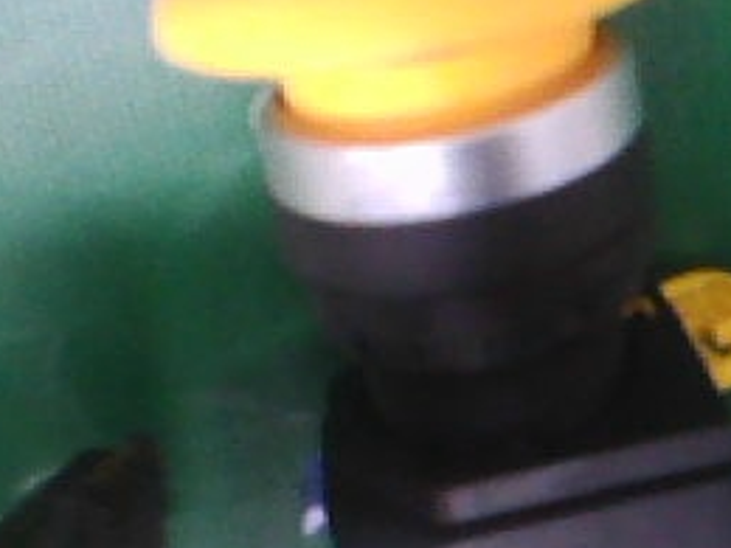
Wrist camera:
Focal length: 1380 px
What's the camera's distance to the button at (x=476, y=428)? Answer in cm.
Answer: 10.4cm
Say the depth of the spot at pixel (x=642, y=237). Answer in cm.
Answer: 10.5cm
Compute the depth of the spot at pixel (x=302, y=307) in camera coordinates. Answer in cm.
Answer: 13.0cm
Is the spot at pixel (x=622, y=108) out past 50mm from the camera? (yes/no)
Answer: Yes
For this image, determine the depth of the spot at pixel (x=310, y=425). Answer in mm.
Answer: 135mm
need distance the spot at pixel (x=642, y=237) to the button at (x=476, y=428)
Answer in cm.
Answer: 1.9cm
